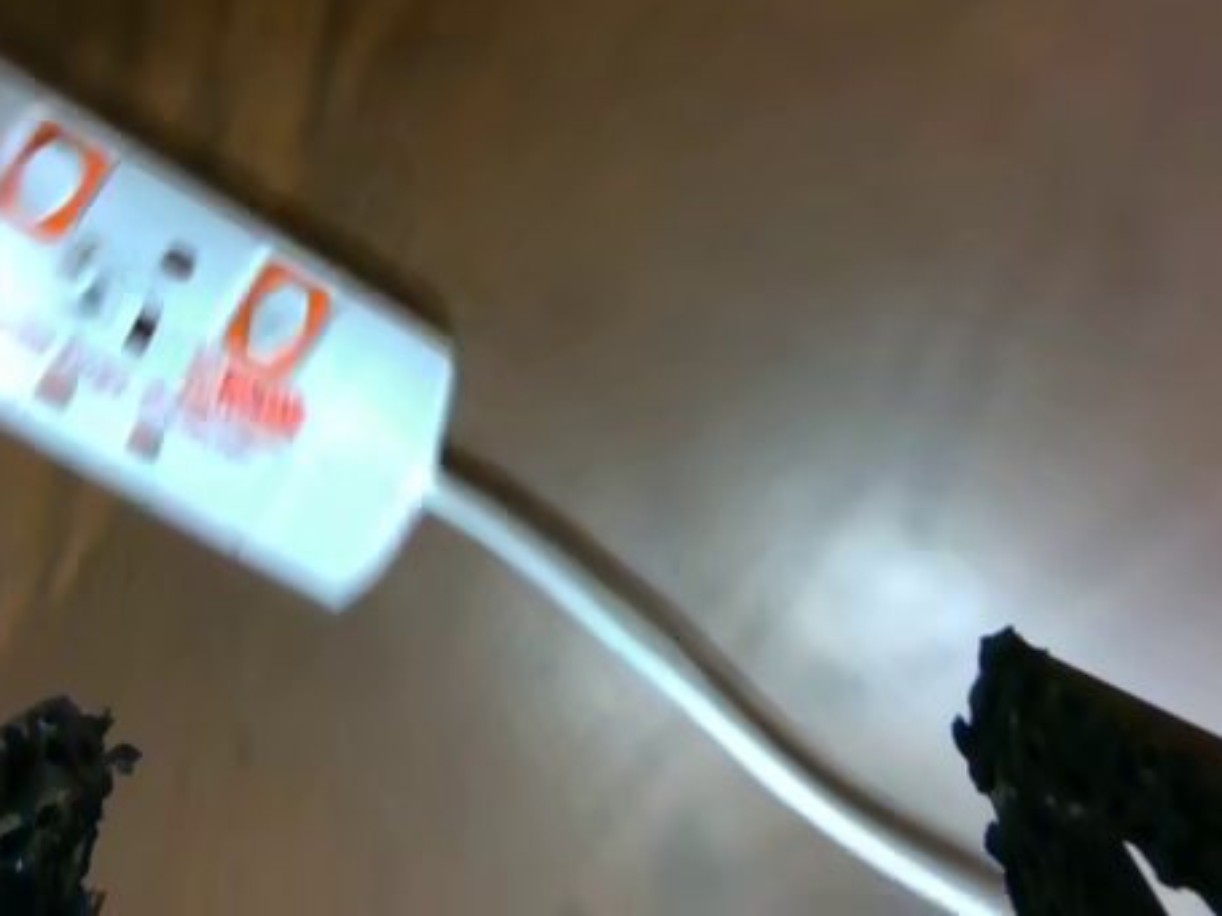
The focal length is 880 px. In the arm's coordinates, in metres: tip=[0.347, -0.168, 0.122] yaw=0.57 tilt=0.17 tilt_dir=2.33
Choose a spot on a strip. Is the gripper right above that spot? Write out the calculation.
Strip: pixel (108, 312)
Where the gripper would land: (517, 435)
Error right in the image ≈ -0.086 m
Error up in the image ≈ 0.034 m
Image right, in the arm's axes = (cos(yaw), sin(yaw)) = (cos(0.57), sin(0.57)) = (0.842, 0.540)
Image up, in the arm's axes = (-sin(yaw), cos(yaw)) = (-0.540, 0.842)
Move = error right × image right + error up × image up = -0.086 × (0.842, 0.540) + 0.034 × (-0.540, 0.842) = (-0.091, -0.018) m
New position = tip + move = (0.347, -0.168) + (-0.091, -0.018) = (0.256, -0.186) m
Distance to move = √((-0.091)² + (-0.018)²) = 0.093 m
Lined up (within 0.02 m)? 0.093 ≥ 0.02, so no
